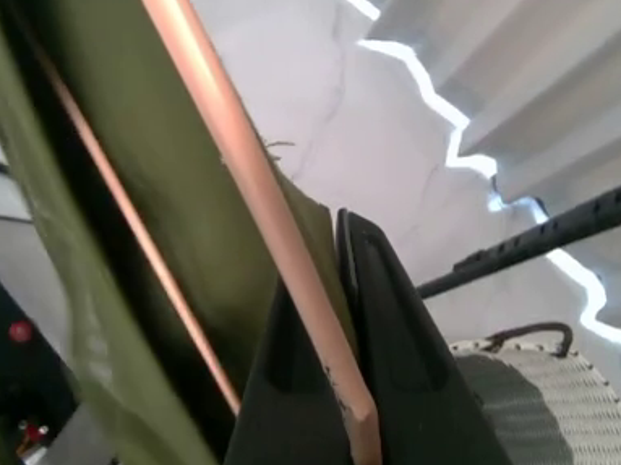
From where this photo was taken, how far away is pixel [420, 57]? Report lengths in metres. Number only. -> 1.522
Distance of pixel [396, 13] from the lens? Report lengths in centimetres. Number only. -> 144.4
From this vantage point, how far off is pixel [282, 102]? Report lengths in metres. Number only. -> 1.336
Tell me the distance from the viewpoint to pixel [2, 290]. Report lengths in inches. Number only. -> 29.0
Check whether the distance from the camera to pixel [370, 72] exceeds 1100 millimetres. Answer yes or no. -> Yes
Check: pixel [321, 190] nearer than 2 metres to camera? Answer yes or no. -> Yes
